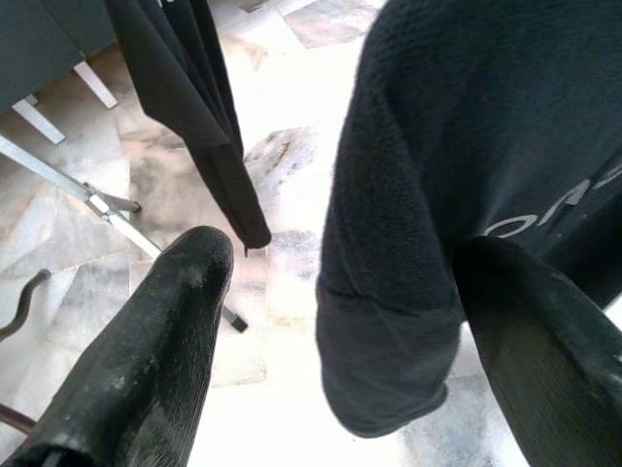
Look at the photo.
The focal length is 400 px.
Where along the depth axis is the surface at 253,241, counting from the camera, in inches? 32.2 in, roughly.
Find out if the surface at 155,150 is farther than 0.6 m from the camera Yes.
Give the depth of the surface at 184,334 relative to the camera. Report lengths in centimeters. The depth is 6.4 cm.
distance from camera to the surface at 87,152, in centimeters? Looks like 121.8 cm.
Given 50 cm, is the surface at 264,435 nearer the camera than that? No.
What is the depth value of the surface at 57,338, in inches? Somewhere near 37.5 in.
